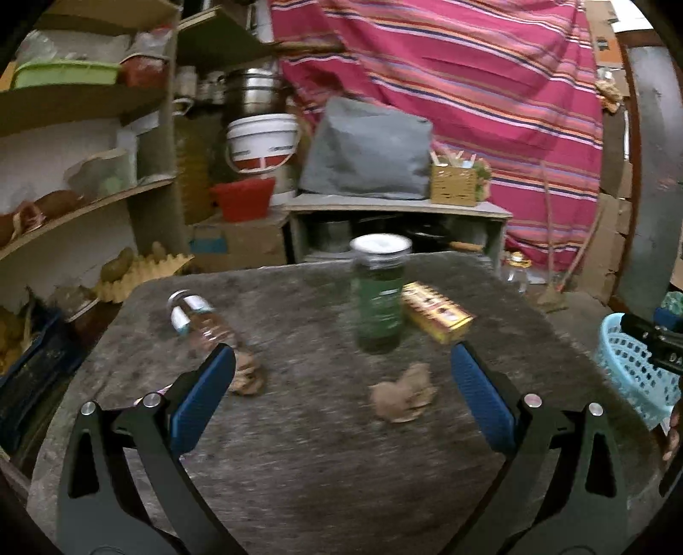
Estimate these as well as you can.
Question: Given the spot at pixel 293,304 and the spot at pixel 333,484, return the one farther from the camera. Tell me briefly.
Answer: That would be the spot at pixel 293,304.

Question: I'm trying to figure out if the spot at pixel 279,365 or the spot at pixel 280,55 is closer to the camera. Which? Tell me briefly.
Answer: I'd say the spot at pixel 279,365.

Question: Which is at a greater distance from the camera, the spot at pixel 326,494 or the spot at pixel 209,170? Tell me briefly.
Answer: The spot at pixel 209,170, I'd say.

Question: The spot at pixel 404,486 is how far from the camera? Tell me briefly.
Answer: Approximately 5.9 inches.

